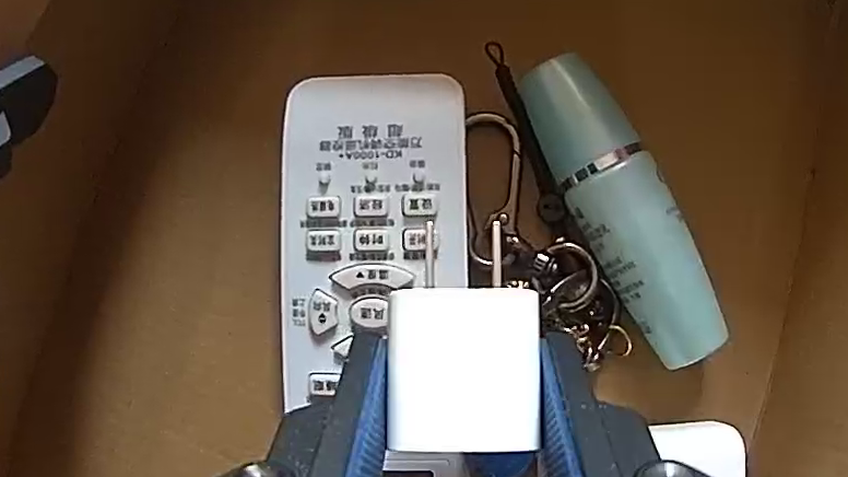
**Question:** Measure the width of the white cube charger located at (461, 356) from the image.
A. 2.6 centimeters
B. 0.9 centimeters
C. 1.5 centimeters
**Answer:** A

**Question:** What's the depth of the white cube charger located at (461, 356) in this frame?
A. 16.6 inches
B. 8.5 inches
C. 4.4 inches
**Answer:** C

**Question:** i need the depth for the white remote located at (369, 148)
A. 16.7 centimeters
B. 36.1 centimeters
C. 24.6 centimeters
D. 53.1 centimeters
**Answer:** A

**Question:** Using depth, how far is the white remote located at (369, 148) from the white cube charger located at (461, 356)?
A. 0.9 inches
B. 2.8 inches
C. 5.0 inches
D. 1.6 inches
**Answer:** B

